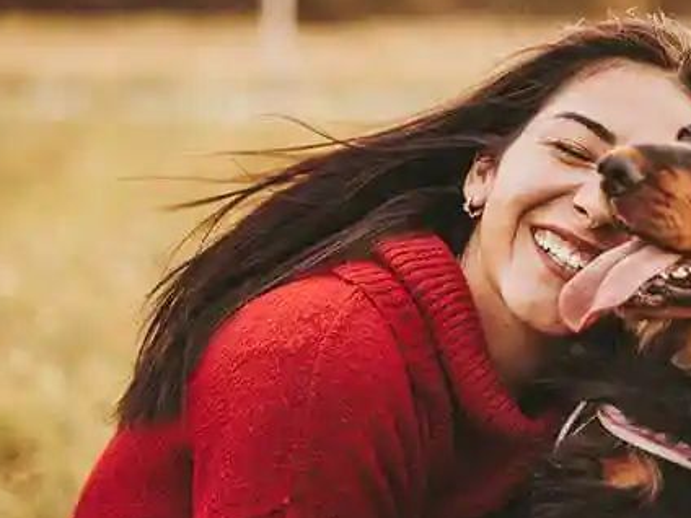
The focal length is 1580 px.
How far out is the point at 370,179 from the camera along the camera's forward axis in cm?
325

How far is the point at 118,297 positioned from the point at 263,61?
1418 centimetres

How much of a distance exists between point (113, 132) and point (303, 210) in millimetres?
10443

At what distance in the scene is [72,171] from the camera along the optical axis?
1126 centimetres

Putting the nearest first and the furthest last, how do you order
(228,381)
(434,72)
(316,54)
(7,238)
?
1. (228,381)
2. (7,238)
3. (434,72)
4. (316,54)

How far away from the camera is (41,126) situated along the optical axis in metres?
13.8

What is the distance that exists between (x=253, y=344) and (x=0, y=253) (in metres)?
5.92

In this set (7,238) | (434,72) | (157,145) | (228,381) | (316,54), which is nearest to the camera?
(228,381)

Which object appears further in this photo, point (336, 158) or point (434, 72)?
point (434, 72)

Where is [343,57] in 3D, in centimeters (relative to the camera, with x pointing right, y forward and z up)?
(-3, 2206, 282)

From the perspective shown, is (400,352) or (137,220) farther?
(137,220)

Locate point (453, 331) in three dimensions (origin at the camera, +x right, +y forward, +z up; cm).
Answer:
(19, 276, -13)

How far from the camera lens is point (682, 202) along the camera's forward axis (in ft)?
9.13

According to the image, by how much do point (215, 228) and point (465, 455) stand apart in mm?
925

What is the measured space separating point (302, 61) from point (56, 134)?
8388 mm

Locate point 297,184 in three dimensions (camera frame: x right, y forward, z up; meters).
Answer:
(-0.10, 3.31, 0.16)

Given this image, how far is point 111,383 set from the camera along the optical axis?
5.84 meters

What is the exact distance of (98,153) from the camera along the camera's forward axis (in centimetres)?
1222

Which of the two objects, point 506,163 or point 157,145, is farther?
point 157,145

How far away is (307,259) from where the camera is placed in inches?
118

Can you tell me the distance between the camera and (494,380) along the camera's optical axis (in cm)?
280

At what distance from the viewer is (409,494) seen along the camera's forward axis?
2.70 meters

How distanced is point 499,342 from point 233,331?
0.61m
